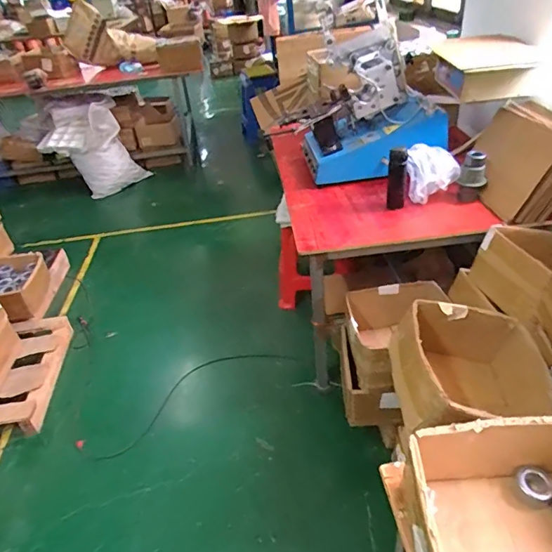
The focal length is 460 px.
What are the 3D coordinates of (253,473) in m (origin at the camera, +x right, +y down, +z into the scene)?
(-0.078, 0.696, 1.610)

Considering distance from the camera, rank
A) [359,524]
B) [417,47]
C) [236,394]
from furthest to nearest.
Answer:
[417,47], [236,394], [359,524]

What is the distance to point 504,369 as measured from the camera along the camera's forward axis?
1.191 meters

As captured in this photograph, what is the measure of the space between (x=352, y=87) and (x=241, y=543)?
1.648m

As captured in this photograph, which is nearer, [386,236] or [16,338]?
[386,236]

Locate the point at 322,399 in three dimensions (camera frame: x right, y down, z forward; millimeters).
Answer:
(186, 491, 1821)

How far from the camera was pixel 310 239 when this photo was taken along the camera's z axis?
150.2cm

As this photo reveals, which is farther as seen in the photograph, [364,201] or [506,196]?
[364,201]

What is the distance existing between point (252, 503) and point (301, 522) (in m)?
0.177

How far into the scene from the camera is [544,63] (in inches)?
59.17

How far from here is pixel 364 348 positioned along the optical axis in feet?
4.276

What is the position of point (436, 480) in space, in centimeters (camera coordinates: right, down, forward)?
(29.4, 37.4, 83.9)

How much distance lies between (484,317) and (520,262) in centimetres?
28.8

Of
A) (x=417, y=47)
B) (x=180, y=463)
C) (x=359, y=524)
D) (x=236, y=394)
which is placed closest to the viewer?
(x=359, y=524)

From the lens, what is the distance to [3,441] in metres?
1.707

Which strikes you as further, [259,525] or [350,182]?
[350,182]

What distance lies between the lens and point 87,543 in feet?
4.701

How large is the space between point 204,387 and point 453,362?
1.055m

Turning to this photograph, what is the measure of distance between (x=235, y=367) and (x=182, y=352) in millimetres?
387

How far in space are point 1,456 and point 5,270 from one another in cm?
95.5

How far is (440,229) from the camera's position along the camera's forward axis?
1509 mm

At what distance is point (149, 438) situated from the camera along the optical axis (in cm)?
174.6

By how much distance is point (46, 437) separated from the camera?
5.779 ft
